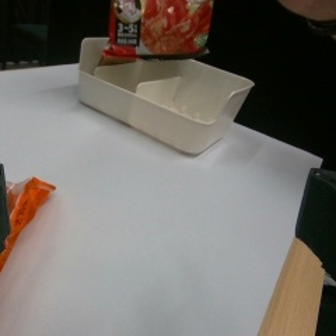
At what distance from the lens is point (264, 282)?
25.5cm

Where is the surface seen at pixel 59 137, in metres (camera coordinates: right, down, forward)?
(-0.131, -0.036, 0.352)

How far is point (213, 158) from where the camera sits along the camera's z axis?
42.3cm

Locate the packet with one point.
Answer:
[157,24]

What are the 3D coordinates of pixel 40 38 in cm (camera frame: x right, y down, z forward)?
(-68.2, -69.3, 153.9)

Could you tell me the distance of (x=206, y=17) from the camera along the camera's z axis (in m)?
0.424

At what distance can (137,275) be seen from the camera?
0.722 ft

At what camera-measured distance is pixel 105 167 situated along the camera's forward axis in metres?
0.329

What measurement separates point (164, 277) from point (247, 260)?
0.082 metres

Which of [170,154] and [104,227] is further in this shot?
[170,154]

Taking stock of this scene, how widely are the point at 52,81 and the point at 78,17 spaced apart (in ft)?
3.387

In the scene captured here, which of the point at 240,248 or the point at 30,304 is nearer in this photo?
the point at 30,304

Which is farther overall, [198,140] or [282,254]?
[198,140]

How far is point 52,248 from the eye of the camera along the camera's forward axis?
0.215 metres

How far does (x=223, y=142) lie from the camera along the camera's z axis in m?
0.483

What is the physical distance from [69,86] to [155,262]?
1.263 feet

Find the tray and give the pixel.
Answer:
(164, 98)

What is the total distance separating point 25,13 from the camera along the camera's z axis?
219.4 cm

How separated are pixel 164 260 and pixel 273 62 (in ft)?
1.772
